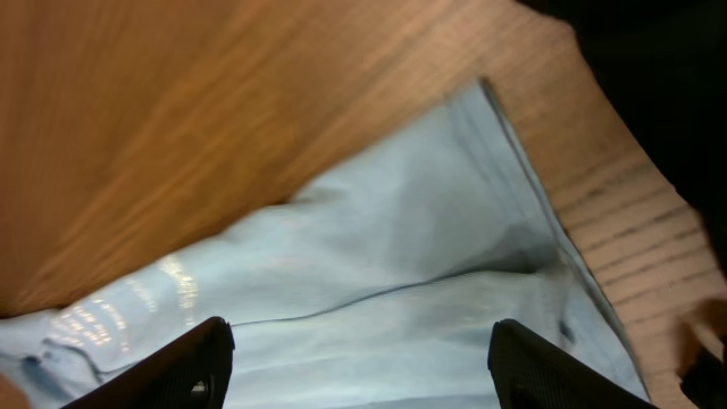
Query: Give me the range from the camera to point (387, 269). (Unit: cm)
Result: 21.5 cm
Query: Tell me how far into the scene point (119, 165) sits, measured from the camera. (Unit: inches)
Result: 10.8 in
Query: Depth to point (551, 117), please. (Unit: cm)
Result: 15.4 cm
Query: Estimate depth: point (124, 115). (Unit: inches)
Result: 10.0 in
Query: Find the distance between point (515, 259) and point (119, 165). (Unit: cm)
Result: 28.0 cm
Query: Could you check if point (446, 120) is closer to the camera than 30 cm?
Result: yes
